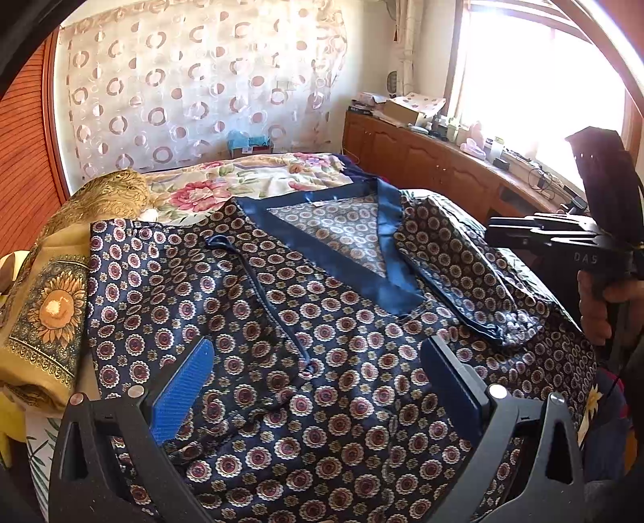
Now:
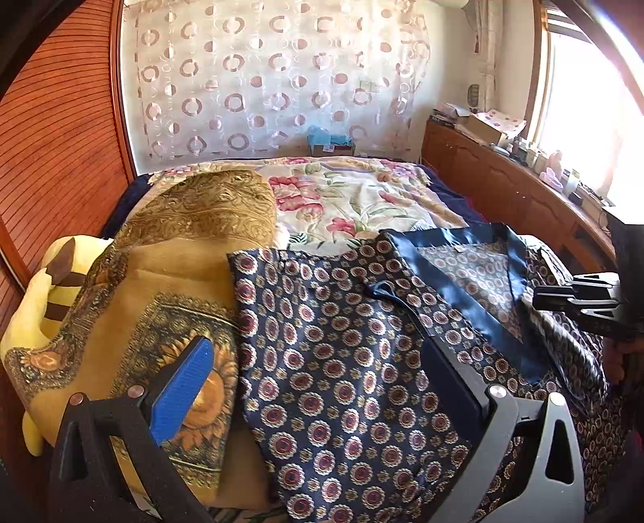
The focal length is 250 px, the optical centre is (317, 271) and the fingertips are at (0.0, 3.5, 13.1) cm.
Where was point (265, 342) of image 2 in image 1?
[107, 279]
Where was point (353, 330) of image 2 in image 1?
[183, 272]
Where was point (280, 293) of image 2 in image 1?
[127, 248]
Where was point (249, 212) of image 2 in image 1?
[119, 198]
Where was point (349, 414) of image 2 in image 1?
[162, 332]
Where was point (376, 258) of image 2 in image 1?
[224, 220]
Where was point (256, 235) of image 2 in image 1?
[118, 212]
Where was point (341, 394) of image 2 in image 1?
[156, 315]
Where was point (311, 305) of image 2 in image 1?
[160, 261]
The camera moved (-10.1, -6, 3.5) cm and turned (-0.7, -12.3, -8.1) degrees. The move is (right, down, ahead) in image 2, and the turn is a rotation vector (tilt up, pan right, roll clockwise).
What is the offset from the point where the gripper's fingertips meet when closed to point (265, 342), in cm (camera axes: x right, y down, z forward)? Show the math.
Same point in image 1: (107, 279)
Lens distortion: too large to triangulate
Estimated depth ~ 14.2 cm
Right of the camera ~ -3.0 cm
Down from the camera ~ 4.2 cm
Offset = (right, down, depth) - fingertips = (-3.0, 4.2, 14.2) - (0.0, 3.5, 13.1) = (-3.0, 0.7, 1.1) cm
Is that point where the fingertips would close? maybe
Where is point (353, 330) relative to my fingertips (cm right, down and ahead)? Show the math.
Same point in image 1: (183, 272)
Lens distortion: too large to triangulate
Estimated depth ~ 18.7 cm
Right of the camera = (x - centre x) * depth / focal length = (353 - 317) * 18.7 / 250 = 2.7 cm
Down from the camera = (y - centre y) * depth / focal length = (330 - 271) * 18.7 / 250 = 4.4 cm
Offset = (right, down, depth) - fingertips = (2.7, 4.4, 18.7) - (0.0, 3.5, 13.1) = (2.7, 0.9, 5.6) cm
Is that point where the fingertips would close? no
